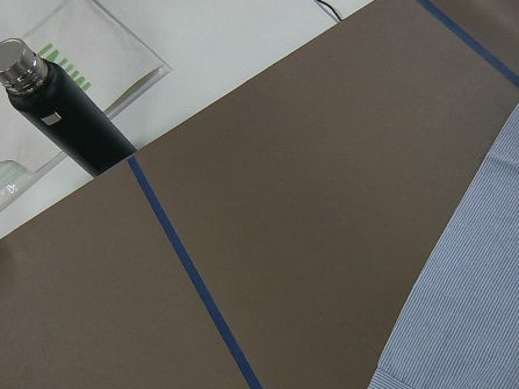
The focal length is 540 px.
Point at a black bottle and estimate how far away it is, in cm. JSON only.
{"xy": [41, 89], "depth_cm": 60.1}
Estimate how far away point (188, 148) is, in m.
0.636
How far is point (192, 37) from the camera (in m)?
0.865
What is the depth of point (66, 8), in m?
0.946
